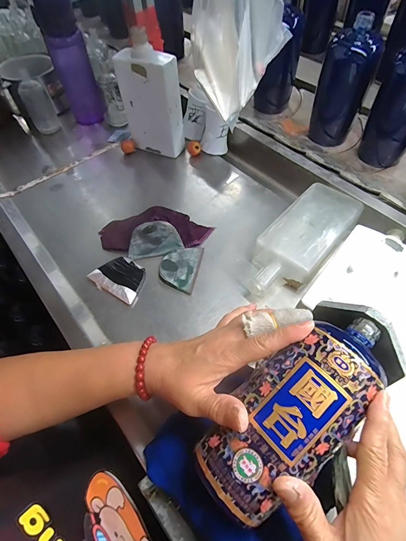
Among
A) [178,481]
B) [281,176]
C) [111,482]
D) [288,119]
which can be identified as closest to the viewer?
[178,481]

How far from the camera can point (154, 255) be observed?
1.558 feet

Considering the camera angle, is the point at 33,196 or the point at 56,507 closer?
the point at 56,507

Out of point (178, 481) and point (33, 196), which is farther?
point (33, 196)

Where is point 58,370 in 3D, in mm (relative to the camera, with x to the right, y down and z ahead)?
(-141, 98, 295)

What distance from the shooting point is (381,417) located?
0.223m

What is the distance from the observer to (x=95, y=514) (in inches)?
10.59

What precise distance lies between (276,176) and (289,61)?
239 mm

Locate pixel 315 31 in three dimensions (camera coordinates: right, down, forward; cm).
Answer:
(27.3, -57.9, 72.6)

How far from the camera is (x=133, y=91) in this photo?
537mm

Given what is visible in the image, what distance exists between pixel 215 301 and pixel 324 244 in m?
0.176

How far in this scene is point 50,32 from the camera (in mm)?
568

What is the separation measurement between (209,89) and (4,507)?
18.75 inches

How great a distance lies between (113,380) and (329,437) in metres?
0.190

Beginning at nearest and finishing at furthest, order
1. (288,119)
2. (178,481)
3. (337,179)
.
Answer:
(178,481) < (337,179) < (288,119)

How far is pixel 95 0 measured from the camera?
0.949m

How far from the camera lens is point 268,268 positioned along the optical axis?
415 mm

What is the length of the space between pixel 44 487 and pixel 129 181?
0.495m

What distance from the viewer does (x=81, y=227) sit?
1.695ft

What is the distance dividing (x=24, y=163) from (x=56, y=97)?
0.657 feet

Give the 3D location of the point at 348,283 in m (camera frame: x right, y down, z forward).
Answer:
(0.188, 0.016, 0.386)

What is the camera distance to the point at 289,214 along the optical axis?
0.449m
